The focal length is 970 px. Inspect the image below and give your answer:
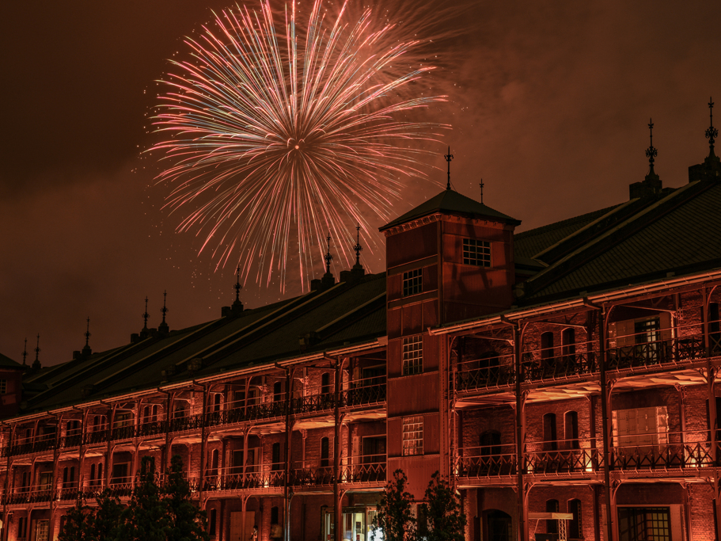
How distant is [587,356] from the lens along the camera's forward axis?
35691mm

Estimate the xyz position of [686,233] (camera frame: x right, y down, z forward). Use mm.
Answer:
(12859, -1467, 38079)

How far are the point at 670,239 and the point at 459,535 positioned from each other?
14402 millimetres

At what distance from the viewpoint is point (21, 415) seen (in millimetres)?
74039

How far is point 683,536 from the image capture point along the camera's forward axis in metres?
33.3

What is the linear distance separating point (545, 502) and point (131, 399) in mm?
32006

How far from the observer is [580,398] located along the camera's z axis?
37.7 metres

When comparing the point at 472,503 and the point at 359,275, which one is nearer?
the point at 472,503

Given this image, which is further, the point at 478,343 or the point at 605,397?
the point at 478,343

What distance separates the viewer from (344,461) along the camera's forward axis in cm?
4957

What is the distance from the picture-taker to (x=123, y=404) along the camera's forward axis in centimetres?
6468

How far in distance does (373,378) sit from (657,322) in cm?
1372

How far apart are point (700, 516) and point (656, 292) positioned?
26.2ft

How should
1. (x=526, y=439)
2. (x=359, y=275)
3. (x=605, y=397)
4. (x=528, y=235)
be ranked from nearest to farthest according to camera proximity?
(x=605, y=397), (x=526, y=439), (x=528, y=235), (x=359, y=275)

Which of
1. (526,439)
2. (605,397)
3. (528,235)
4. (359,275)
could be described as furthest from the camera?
(359,275)

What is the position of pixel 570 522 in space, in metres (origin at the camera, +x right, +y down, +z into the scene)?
(8.08, 9.70, 37.26)

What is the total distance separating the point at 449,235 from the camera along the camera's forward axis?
4202 centimetres

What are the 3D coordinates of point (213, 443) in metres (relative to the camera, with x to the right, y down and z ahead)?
(-9.08, 10.70, 59.92)

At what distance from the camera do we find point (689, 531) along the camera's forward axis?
1304 inches

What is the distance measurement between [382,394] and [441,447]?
5.47 m

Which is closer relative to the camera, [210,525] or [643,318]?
[643,318]

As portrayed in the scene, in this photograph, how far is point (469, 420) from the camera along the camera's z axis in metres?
42.1

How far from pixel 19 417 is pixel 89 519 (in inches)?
1662
